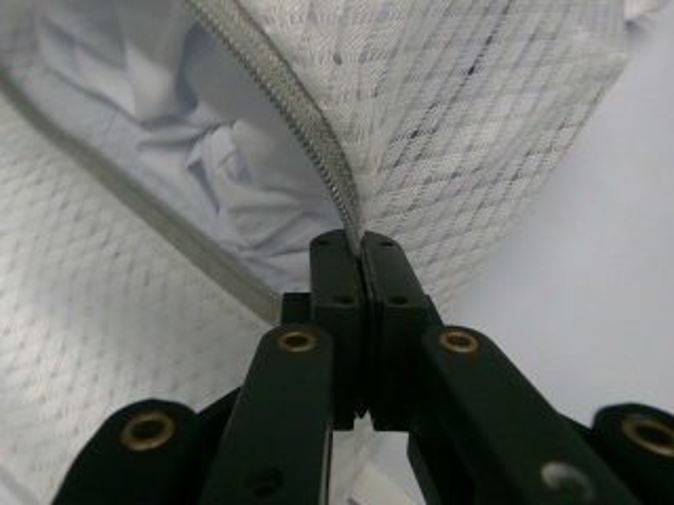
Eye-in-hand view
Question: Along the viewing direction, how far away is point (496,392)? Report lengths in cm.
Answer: about 5.9cm

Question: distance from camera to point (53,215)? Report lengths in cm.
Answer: about 13.8cm

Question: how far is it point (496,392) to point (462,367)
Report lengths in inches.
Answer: about 0.2in

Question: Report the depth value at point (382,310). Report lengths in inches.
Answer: about 3.0in

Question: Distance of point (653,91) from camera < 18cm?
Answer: nope

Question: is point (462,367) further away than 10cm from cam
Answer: nope

